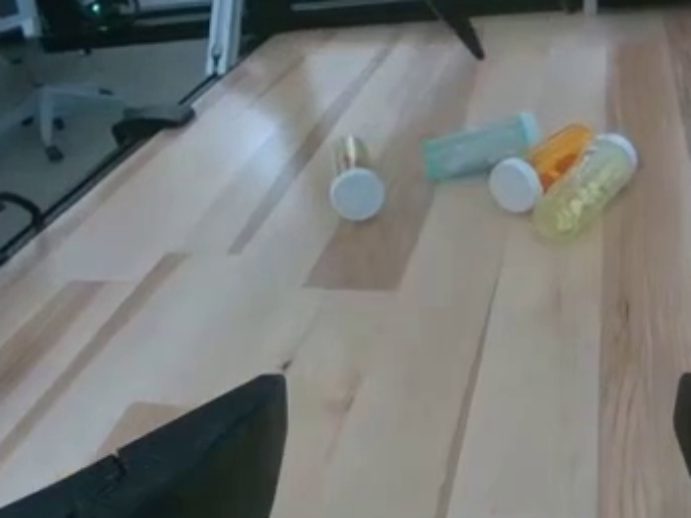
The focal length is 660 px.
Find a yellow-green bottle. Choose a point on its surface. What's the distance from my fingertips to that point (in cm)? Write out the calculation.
Where the fingertips would meet: pixel (484, 397), depth ≈ 10.9 cm
Yellow-green bottle: pixel (573, 202), depth ≈ 30.9 cm
Ahead = object depth - fingertip depth = 30.9 - 10.9 = 20.0 cm
Right of the fingertips ≈ 6.2 cm
Down from the fingertips ≈ -5.8 cm
Distance = √(ahead² + right² + down²) = √(20.0² + 6.2² + (-5.8)²) = 21.7 cm
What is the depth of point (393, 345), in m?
0.264
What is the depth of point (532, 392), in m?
0.234
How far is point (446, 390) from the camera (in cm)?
24.1
